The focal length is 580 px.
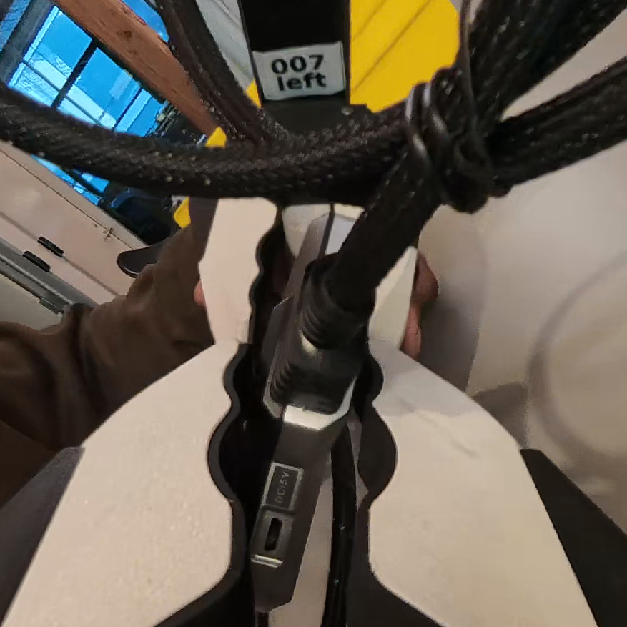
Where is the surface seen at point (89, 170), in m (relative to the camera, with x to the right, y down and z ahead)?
(-0.032, -0.020, 0.086)

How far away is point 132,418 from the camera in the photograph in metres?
0.10

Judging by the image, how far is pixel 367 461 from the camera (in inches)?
3.99

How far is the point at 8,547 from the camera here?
0.07 m

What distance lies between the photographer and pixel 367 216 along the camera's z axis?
0.265ft

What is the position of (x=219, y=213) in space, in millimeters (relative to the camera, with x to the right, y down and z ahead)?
(-39, -39, 248)

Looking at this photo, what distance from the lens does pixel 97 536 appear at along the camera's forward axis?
75mm

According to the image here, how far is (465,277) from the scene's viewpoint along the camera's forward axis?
0.29 metres

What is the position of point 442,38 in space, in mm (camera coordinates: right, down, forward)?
(102, -212, 490)

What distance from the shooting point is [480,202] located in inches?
2.87

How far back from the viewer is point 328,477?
0.26 metres

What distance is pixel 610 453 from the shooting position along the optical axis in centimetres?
16.8
